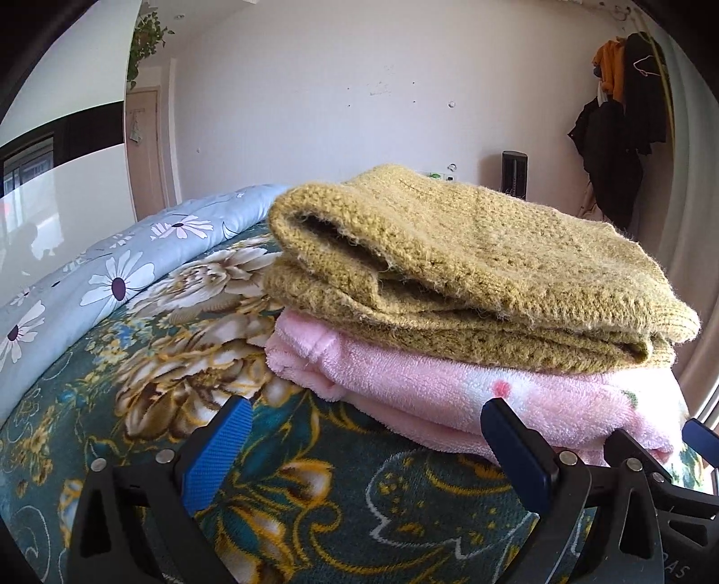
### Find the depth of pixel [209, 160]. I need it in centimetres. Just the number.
205.3

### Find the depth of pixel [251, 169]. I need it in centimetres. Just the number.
194.6

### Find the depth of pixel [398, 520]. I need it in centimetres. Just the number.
10.9

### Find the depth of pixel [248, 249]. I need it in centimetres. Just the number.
47.8

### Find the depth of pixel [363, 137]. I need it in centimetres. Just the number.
151.2

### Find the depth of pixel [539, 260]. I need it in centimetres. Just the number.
12.7

